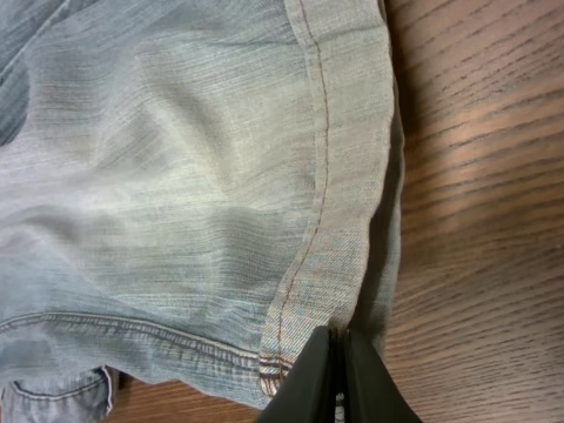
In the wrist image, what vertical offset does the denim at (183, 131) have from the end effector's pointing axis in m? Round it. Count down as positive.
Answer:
-0.02
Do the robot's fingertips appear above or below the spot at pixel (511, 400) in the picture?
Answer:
above
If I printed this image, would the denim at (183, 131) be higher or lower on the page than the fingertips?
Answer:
higher
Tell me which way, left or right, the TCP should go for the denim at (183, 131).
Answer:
left
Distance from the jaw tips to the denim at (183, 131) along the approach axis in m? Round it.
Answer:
0.15
